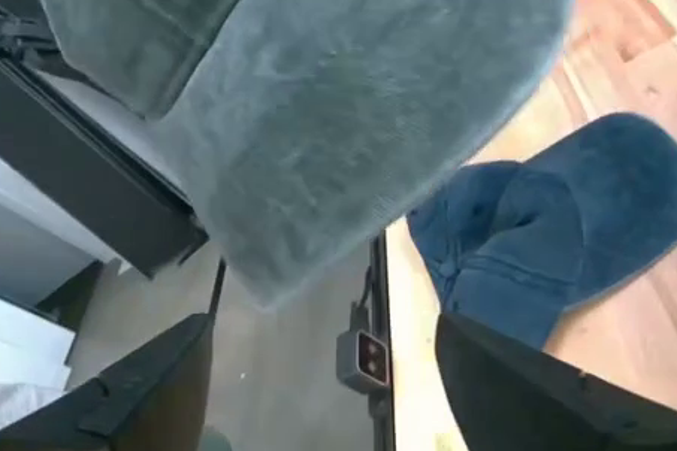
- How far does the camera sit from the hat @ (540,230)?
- 37.4 cm
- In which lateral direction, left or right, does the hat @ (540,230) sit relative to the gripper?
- right
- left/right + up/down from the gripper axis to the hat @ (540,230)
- 18.6 cm to the right and 6.3 cm down
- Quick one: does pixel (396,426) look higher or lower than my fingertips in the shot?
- lower
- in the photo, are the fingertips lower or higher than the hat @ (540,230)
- lower
